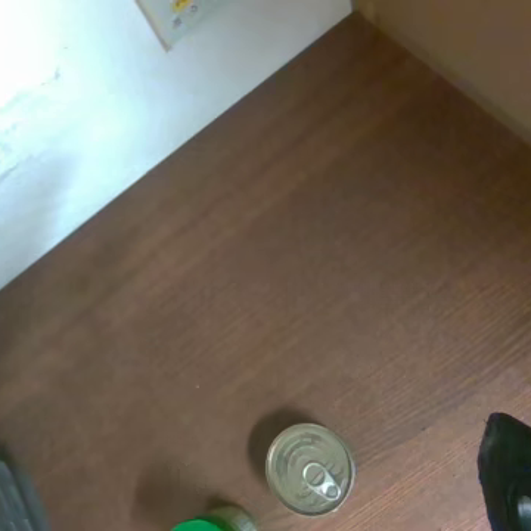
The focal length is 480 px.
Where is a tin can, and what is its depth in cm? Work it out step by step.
Location: (310, 463)
Edge pixels: (271, 444), (348, 495)
Size in the image = sqrt((348 - 271)^2 + (495 - 444)^2) = 92 px
True size: about 7.5 cm
Distance from the camera = focal length * true size / size in the image = 480 * 7.5 / 92 = 39.1 cm
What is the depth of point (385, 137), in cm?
52.6
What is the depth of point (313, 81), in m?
0.58
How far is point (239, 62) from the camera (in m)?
0.56
